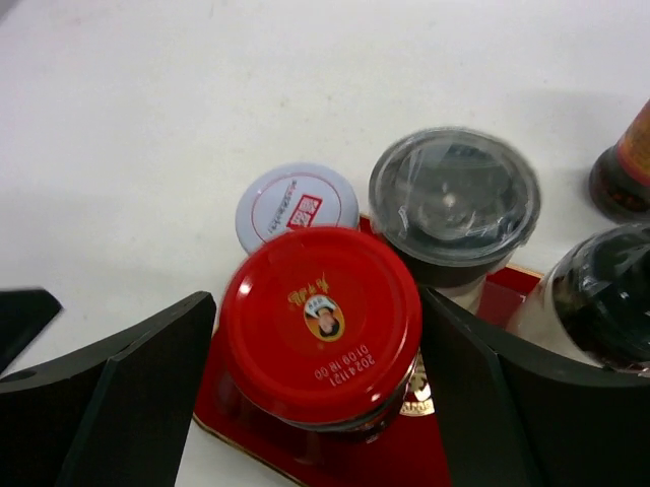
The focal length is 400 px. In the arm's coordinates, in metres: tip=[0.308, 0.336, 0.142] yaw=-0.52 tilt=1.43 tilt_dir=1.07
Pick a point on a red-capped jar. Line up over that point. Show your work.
Red-capped jar: pixel (321, 314)
Going straight down, the gripper lands at: (313, 298)
Error right in the picture ≈ 0.005 m
Error up in the picture ≈ -0.013 m
Picture right, in the arm's axes = (cos(yaw), sin(yaw)) = (cos(-0.52), sin(-0.52)) = (0.868, -0.497)
Picture up, in the arm's axes = (-sin(yaw), cos(yaw)) = (0.497, 0.868)
Move = error right × picture right + error up × picture up = 0.005 × (0.868, -0.497) + (-0.013) × (0.497, 0.868) = (-0.002, -0.014) m
Target = tip + move = (0.308, 0.336) + (-0.002, -0.014) = (0.306, 0.322) m
Distance to move = √((-0.002)² + (-0.014)²) = 0.014 m
Lined up before the move (within 0.02 m)? 0.014 < 0.02, so yes
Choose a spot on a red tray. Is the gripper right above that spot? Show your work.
Red tray: pixel (407, 454)
Going straight down, the gripper lands at: (313, 298)
Error right in the picture ≈ 0.033 m
Error up in the picture ≈ -0.044 m
Picture right, in the arm's axes = (cos(yaw), sin(yaw)) = (cos(-0.52), sin(-0.52)) = (0.868, -0.497)
Picture up, in the arm's axes = (-sin(yaw), cos(yaw)) = (0.497, 0.868)
Move = error right × picture right + error up × picture up = 0.033 × (0.868, -0.497) + (-0.044) × (0.497, 0.868) = (0.007, -0.055) m
Target = tip + move = (0.308, 0.336) + (0.007, -0.055) = (0.315, 0.281) m
Distance to move = √(0.007² + (-0.055)²) = 0.055 m
Lined up (within 0.02 m)? 0.055 ≥ 0.02, so no
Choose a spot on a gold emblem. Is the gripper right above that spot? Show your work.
Gold emblem: pixel (418, 403)
Going straight down, the gripper lands at: (313, 298)
Error right in the picture ≈ 0.043 m
Error up in the picture ≈ -0.017 m
Picture right, in the arm's axes = (cos(yaw), sin(yaw)) = (cos(-0.52), sin(-0.52)) = (0.868, -0.497)
Picture up, in the arm's axes = (-sin(yaw), cos(yaw)) = (0.497, 0.868)
Move = error right × picture right + error up × picture up = 0.043 × (0.868, -0.497) + (-0.017) × (0.497, 0.868) = (0.029, -0.036) m
Target = tip + move = (0.308, 0.336) + (0.029, -0.036) = (0.337, 0.300) m
Distance to move = √(0.029² + (-0.036)²) = 0.046 m
Lined up (within 0.02 m)? 0.046 ≥ 0.02, so no
